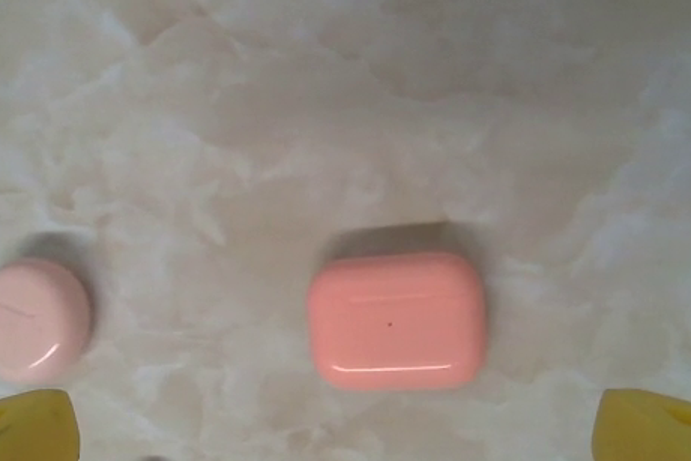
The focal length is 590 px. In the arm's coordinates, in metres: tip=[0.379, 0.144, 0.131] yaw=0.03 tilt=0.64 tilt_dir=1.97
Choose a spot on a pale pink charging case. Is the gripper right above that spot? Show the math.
Pale pink charging case: at (397, 323)
Spot straight below the gripper: (414, 346)
Offset right in the image: about -0.006 m
Offset up in the image: about 0.007 m
Image right, in the arm's axes = (cos(yaw), sin(yaw)) = (cos(0.03), sin(0.03)) = (1.000, 0.030)
Image up, in the arm's axes = (-sin(yaw), cos(yaw)) = (-0.030, 1.000)
Move = offset right * image right + offset up * image up = -0.006 * (1.000, 0.030) + 0.007 * (-0.030, 1.000) = (-0.006, 0.007) m
Goal = tip + move = (0.379, 0.144) + (-0.006, 0.007) = (0.373, 0.151) m
Length of the move = sqrt((-0.006)^2 + 0.007^2) = 0.009 m
Lined up (within 0.02 m)? 0.009 < 0.02, so yes
